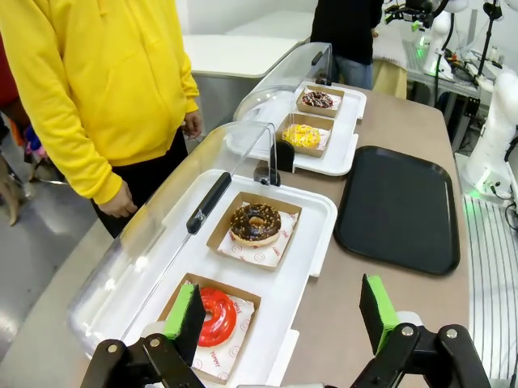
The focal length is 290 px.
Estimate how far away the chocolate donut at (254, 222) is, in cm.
52.1
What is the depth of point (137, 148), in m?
0.67
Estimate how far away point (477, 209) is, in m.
0.72
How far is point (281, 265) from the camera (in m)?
0.49
